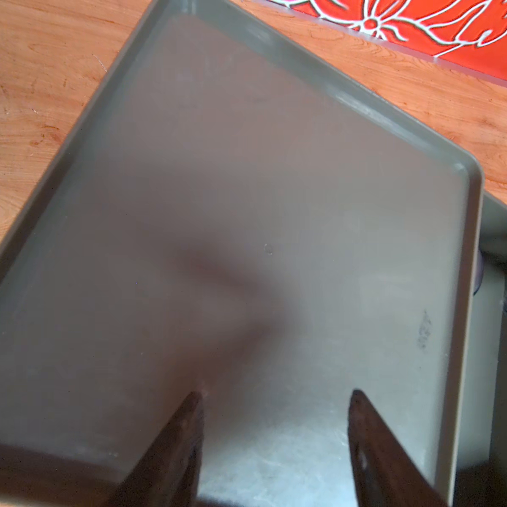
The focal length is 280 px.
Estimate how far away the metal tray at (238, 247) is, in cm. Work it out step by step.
Real span ≈ 20.9 cm
Edge pixels: (4, 239), (471, 284)
Span in the image = √((471 - 4)² + (284 - 239)²) = 469 px
Depth = focal length × real span / span in the image = 280 × 20.9 / 469 = 12.5 cm
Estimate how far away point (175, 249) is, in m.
0.118
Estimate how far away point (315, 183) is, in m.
0.144
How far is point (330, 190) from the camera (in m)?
0.146
